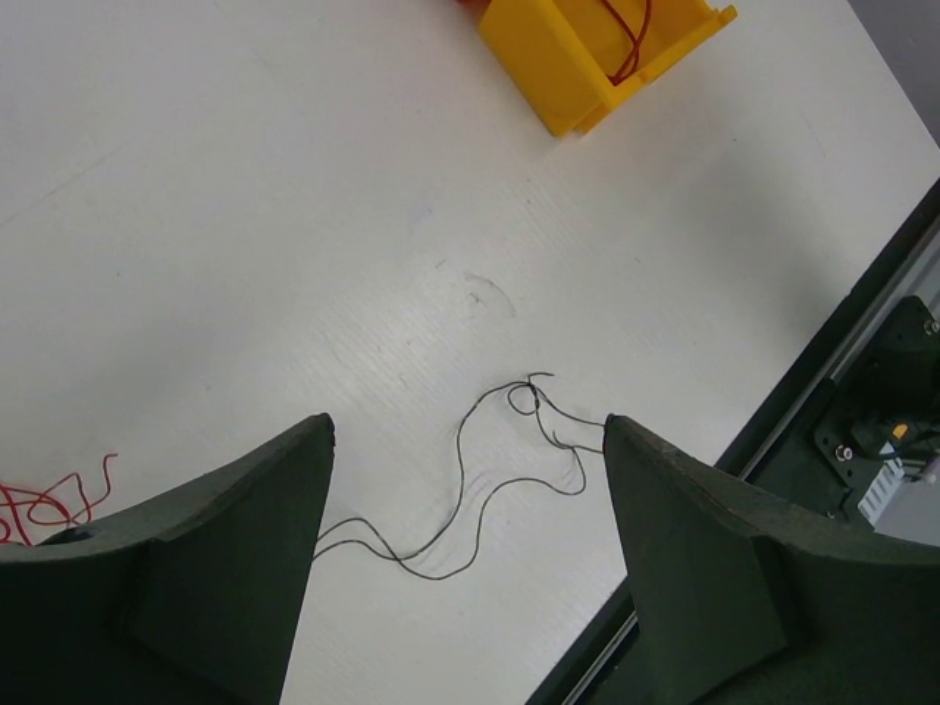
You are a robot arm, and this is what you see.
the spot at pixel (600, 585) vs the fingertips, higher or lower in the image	lower
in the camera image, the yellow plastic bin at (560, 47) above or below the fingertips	above
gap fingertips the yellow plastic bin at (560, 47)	315 millimeters
